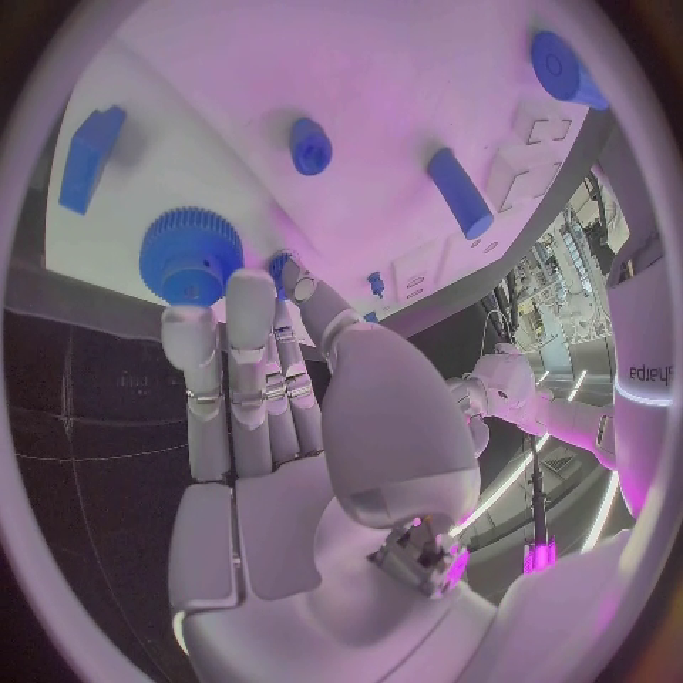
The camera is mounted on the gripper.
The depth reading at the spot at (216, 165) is 6.1cm.
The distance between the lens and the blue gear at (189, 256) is 7.8cm.
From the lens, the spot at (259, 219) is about 9.7cm away.
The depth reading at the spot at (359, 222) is 11.2cm.
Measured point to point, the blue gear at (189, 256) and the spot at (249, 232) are 3.8cm apart.
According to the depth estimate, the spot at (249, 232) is 10.2cm from the camera.
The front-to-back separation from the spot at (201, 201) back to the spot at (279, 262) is 5.5cm.
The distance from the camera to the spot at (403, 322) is 45.3cm.
